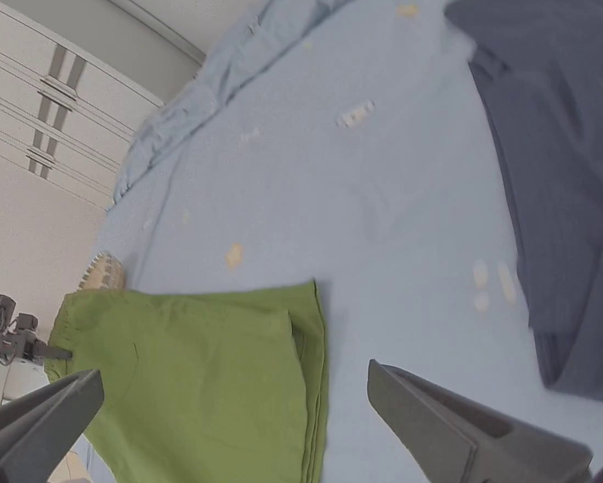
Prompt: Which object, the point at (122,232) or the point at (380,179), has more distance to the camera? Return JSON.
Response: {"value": "point at (122,232)"}

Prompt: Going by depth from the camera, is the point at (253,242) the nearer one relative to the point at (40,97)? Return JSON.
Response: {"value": true}

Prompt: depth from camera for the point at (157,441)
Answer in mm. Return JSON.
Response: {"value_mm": 274}

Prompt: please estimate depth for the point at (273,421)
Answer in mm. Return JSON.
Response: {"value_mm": 227}

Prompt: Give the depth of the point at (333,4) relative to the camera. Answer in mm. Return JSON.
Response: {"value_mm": 486}

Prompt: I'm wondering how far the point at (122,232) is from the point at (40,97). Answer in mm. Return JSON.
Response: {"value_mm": 1258}

